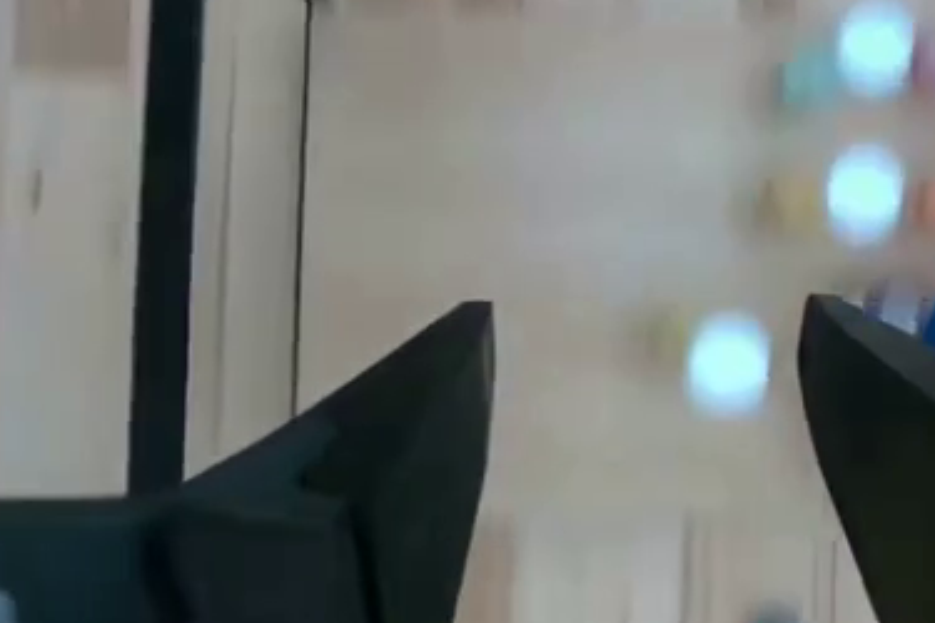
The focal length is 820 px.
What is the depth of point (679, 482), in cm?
31.6
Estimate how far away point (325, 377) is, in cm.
30.1
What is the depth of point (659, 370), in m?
0.32
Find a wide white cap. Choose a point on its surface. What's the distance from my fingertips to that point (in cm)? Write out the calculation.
Where the fingertips would meet: pixel (651, 333), depth: about 10.9 cm
Wide white cap: pixel (866, 183), depth: about 26.6 cm
Forward = object depth - fingertip depth = 26.6 - 10.9 = 15.7 cm
Right of the fingertips: about 8.5 cm
Down from the fingertips: about -2.2 cm
Straight-line distance = sqrt(forward^2 + right^2 + down^2) = sqrt(15.7^2 + 8.5^2 + (-2.2)^2) = 18.0 cm
